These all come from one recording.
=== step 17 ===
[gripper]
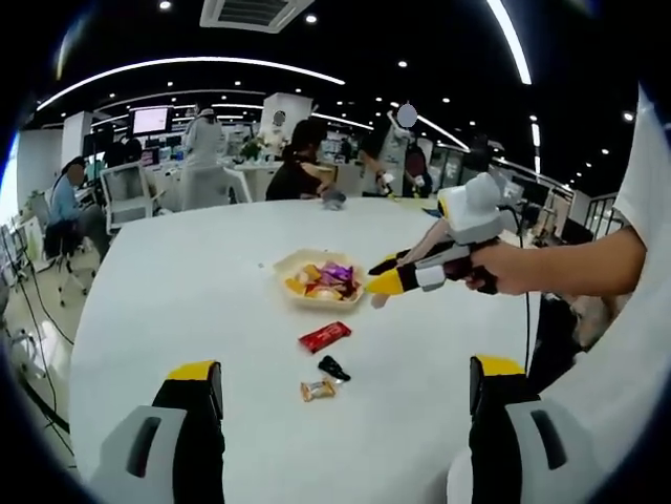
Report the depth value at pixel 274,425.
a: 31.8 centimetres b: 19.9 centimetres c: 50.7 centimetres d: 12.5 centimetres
b
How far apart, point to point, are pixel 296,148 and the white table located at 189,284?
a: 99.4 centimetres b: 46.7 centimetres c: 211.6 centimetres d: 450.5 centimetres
a
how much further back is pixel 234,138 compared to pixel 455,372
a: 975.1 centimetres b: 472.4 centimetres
b
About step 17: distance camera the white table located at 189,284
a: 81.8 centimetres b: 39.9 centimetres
b
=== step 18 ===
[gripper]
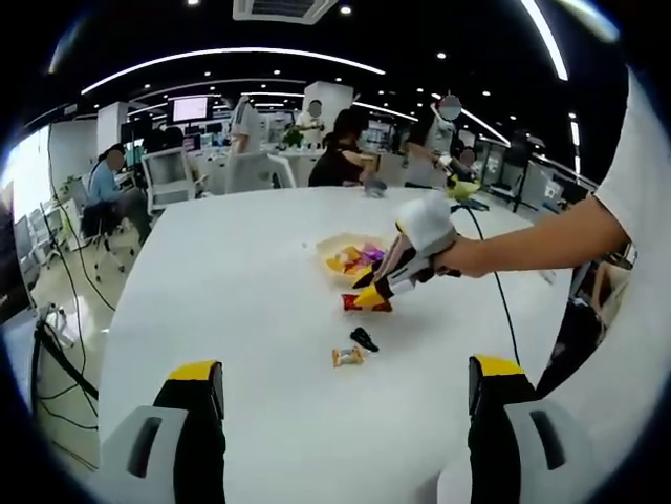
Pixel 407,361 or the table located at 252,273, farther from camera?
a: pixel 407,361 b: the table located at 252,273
b
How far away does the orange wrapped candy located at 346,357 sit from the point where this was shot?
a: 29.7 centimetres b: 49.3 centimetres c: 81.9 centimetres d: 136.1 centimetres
a
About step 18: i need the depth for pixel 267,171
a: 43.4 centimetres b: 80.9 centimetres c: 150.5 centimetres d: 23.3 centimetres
c
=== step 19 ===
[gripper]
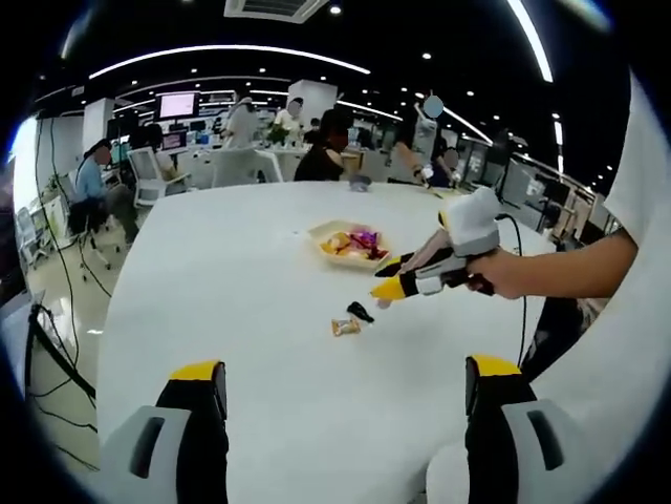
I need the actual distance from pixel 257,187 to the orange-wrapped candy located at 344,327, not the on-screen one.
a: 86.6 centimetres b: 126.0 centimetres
a
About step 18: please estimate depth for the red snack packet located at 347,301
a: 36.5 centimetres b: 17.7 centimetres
a
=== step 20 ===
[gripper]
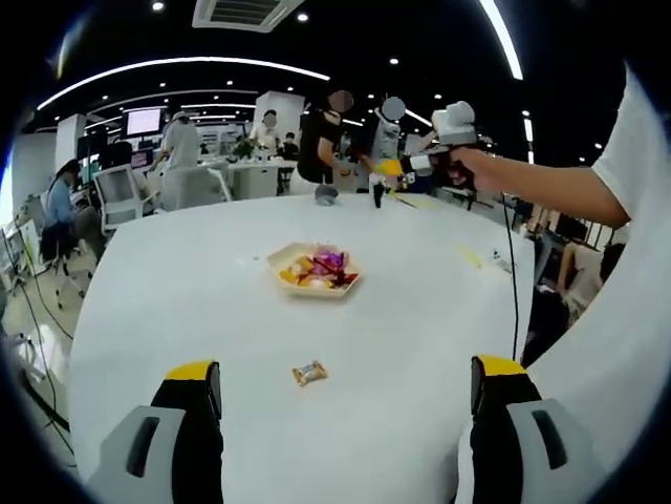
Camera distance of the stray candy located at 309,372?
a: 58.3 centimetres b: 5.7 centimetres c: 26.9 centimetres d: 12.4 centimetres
c
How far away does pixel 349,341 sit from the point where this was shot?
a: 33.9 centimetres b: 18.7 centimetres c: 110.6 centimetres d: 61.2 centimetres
a
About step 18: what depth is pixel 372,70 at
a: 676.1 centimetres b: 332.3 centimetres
b
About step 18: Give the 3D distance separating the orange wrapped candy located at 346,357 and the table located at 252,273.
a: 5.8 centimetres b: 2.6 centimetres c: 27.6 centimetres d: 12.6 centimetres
c
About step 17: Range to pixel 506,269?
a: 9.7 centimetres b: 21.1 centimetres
b
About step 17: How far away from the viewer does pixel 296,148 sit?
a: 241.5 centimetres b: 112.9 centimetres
b
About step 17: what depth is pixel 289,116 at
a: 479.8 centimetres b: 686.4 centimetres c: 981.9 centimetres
a
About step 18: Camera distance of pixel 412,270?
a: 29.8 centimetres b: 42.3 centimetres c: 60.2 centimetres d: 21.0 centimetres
a
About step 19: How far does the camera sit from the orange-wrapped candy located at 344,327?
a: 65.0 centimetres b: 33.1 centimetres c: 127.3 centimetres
b
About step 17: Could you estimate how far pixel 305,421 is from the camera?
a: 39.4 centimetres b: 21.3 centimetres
b
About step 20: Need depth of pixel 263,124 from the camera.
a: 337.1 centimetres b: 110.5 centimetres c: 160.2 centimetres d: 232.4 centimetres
a
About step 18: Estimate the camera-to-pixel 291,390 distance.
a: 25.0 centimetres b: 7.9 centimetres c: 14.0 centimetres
a
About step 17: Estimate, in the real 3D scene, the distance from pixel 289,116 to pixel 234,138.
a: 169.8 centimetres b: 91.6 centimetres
a
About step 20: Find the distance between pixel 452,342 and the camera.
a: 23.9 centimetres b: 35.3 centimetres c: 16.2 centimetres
b
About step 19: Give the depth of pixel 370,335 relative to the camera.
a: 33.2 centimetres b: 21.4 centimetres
a
